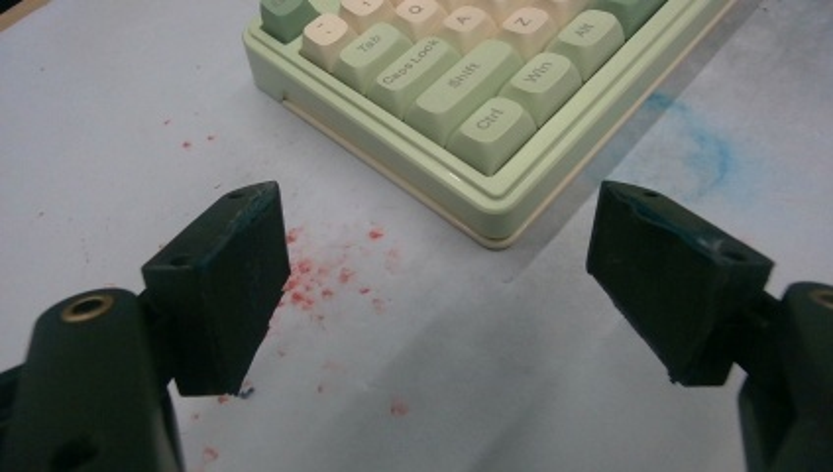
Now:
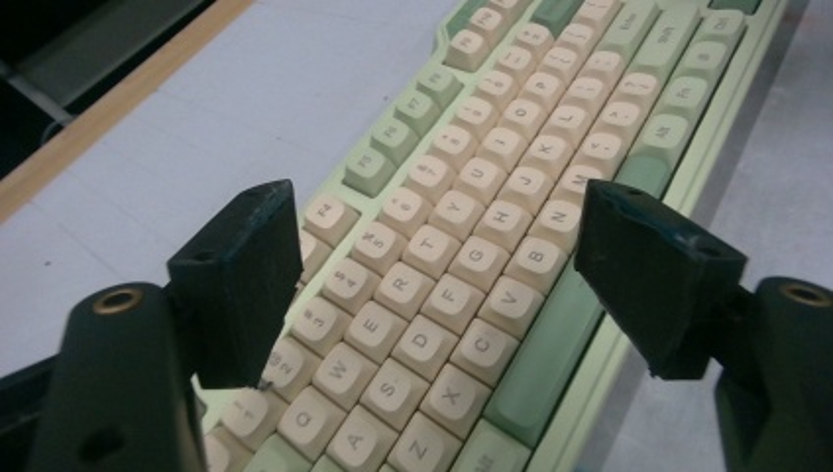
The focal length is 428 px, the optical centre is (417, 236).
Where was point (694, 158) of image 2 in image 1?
out of view
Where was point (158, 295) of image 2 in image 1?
on the gripper
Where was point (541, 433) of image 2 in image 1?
[636, 30]
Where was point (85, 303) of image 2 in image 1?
on the gripper
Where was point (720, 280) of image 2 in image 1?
on the gripper
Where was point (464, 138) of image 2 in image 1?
out of view
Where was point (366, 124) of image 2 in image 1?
out of view
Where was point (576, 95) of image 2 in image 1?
out of view
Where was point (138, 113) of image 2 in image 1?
out of view
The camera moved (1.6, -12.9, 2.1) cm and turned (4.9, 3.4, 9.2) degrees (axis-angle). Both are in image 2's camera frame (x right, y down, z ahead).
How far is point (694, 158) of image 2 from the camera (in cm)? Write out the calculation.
Same point in image 1: out of view, so can't triangulate
Depth: about 16.8 cm
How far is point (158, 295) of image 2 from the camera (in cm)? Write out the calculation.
Same point in image 1: it moves with the camera, so can't triangulate
Depth: about 7.2 cm
